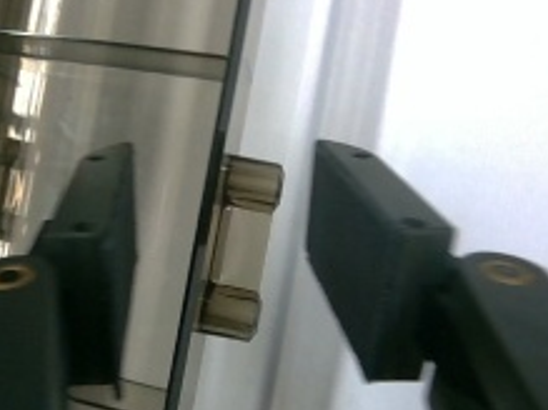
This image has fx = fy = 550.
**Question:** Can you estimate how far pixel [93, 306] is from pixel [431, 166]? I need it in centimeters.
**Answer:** Approximately 9.9 centimeters

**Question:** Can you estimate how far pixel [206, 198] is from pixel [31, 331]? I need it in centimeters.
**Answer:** Approximately 4.0 centimeters

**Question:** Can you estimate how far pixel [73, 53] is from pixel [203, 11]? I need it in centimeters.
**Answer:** Approximately 4.2 centimeters

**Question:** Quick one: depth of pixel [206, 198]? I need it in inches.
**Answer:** Approximately 3.6 inches

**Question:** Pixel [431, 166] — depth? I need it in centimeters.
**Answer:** Approximately 14.6 centimeters

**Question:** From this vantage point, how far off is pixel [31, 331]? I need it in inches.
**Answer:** Approximately 2.4 inches

